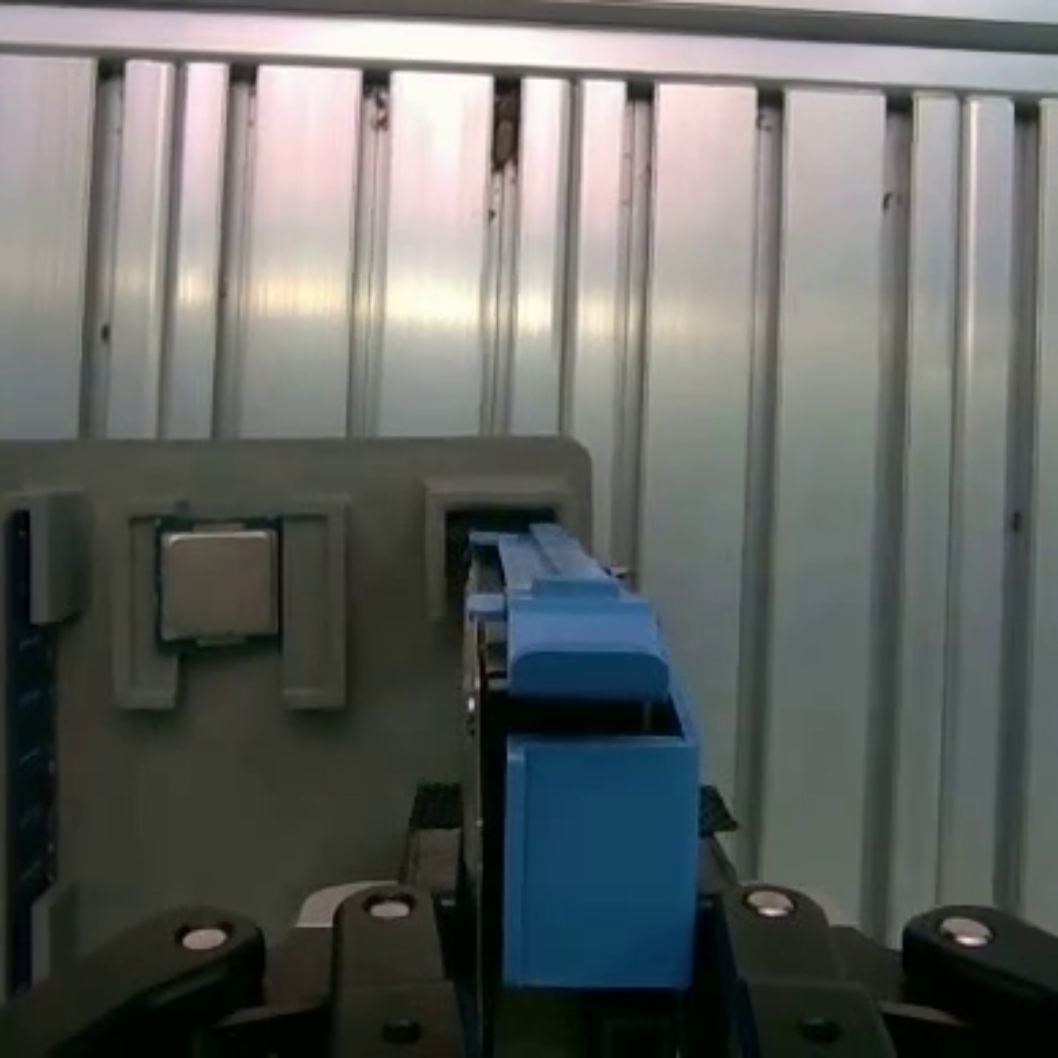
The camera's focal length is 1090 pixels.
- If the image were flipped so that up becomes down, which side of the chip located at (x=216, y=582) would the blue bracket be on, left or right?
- Right
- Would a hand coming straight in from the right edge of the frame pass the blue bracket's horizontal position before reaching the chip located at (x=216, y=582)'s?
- Yes
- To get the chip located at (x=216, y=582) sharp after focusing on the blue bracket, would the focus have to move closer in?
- No
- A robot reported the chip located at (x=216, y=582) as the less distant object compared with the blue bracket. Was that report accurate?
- No
